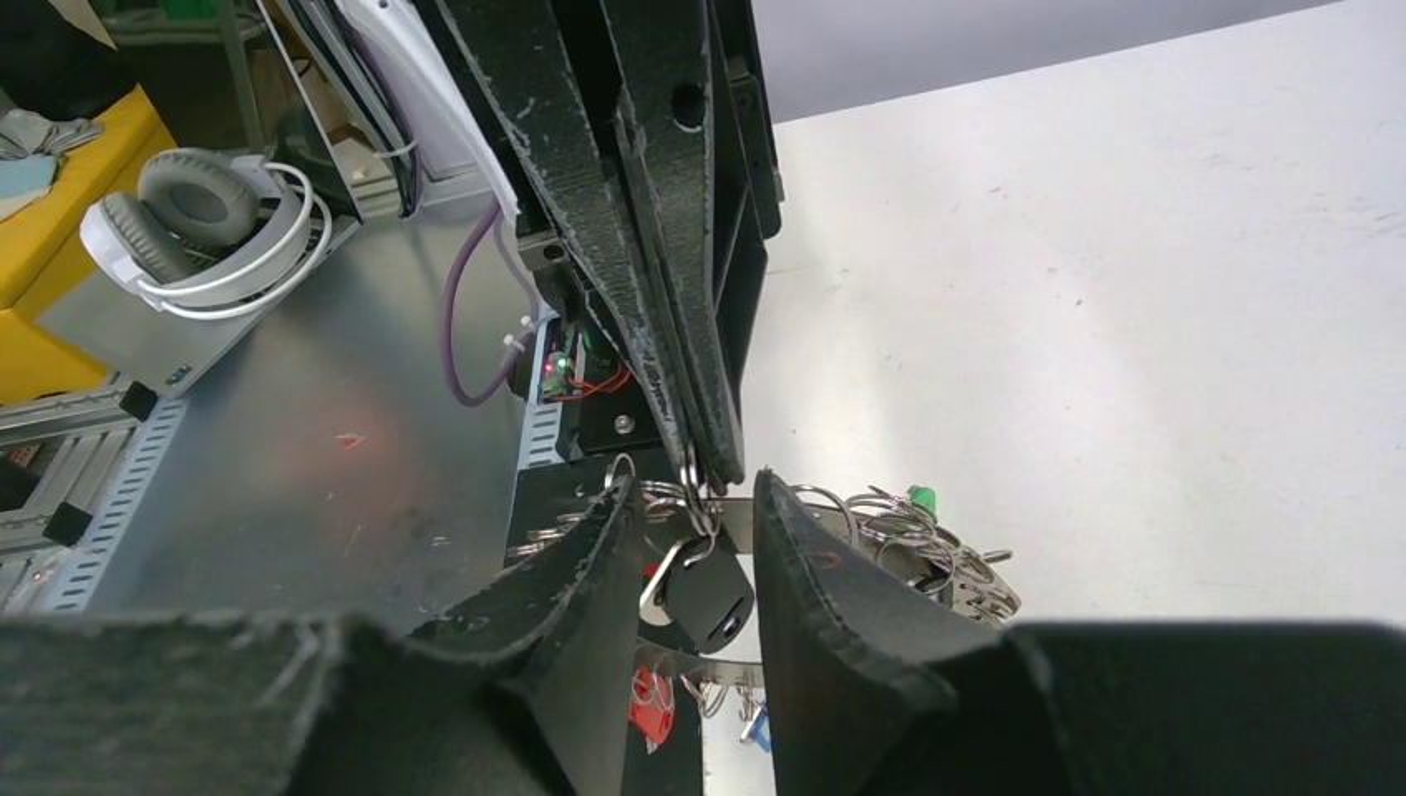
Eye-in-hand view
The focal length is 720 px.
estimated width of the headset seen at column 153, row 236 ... 18 cm
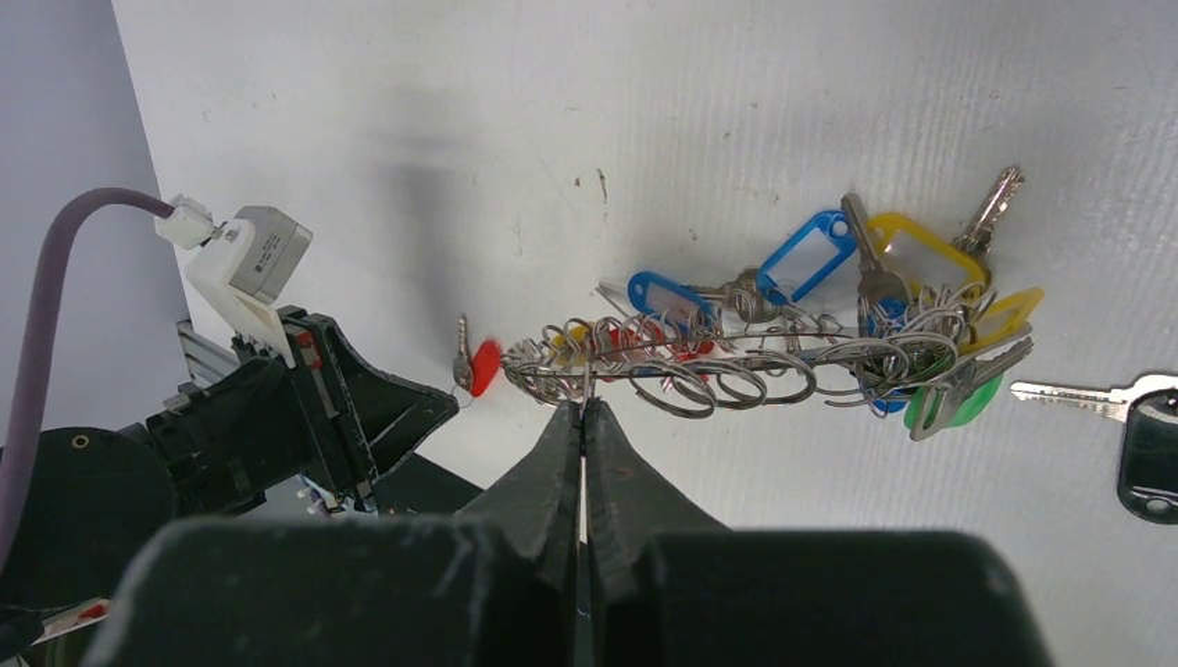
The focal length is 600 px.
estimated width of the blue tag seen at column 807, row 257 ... 2 cm
